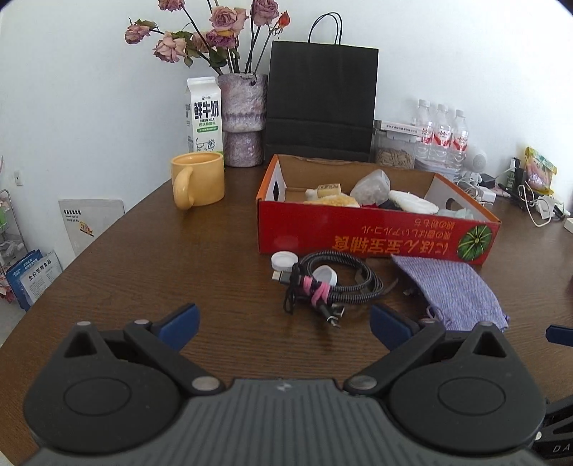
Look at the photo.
- Seen from the camera, which is farther off, pixel <300, 283> or pixel <329, 351>?
- pixel <300, 283>
- Pixel <329, 351> from pixel <384, 255>, distance, in centimetres?
- 15.3 centimeters
- Find the depth of pixel <198, 74>. Answer in centimetres.
- 63.2 centimeters
